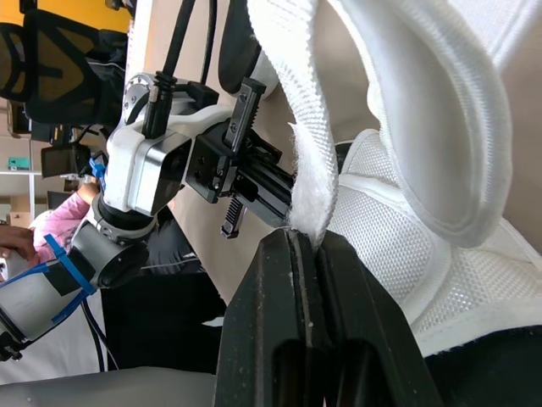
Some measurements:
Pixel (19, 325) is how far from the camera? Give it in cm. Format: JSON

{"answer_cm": 29.2}

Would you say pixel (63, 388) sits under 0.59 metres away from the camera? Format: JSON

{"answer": true}

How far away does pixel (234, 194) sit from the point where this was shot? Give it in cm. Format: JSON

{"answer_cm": 24.4}

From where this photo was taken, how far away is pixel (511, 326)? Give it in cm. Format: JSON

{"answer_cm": 11.0}

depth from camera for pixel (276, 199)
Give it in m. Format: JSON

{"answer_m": 0.226}

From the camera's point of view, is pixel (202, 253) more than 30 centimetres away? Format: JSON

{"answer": true}

